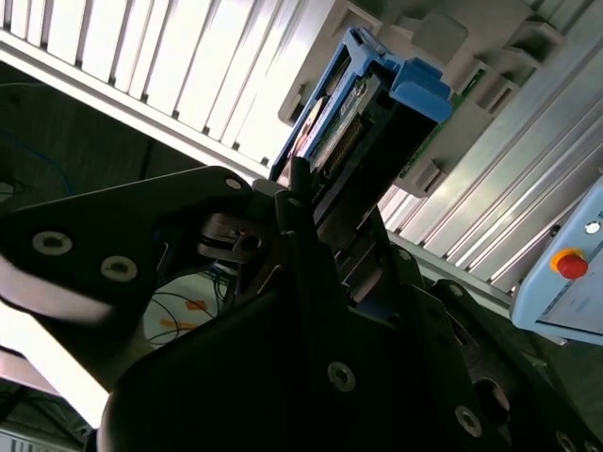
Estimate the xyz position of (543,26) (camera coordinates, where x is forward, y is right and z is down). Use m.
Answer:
(0.328, 0.215, -0.175)

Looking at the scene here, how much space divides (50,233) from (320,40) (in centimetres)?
37.0

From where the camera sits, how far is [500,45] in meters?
0.365

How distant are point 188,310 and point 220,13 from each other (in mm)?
1360

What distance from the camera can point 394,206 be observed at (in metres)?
0.479

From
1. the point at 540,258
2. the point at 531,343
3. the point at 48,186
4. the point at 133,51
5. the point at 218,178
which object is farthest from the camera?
the point at 531,343

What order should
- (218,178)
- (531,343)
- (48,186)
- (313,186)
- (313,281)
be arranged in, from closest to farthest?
1. (313,281)
2. (218,178)
3. (313,186)
4. (48,186)
5. (531,343)

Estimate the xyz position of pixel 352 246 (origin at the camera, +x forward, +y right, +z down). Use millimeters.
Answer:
(142, 20, 8)

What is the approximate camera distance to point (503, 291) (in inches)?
20.97

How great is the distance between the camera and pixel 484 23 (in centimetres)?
35.7

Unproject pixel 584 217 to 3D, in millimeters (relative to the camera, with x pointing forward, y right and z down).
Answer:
(417, 321, -8)

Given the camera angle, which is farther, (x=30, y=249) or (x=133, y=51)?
(x=133, y=51)

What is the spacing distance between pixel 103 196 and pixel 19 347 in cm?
3.5

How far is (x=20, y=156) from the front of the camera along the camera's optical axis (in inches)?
55.19

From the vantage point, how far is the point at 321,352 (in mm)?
70

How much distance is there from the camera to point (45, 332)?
0.066 meters

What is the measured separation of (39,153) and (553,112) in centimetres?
160.7

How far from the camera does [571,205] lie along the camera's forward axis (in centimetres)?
45.6

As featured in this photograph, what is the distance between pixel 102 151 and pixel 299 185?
4.759ft

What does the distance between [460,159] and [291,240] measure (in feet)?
1.292

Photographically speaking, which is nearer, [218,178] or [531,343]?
[218,178]

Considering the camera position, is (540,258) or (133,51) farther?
(540,258)

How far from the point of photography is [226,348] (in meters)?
0.070
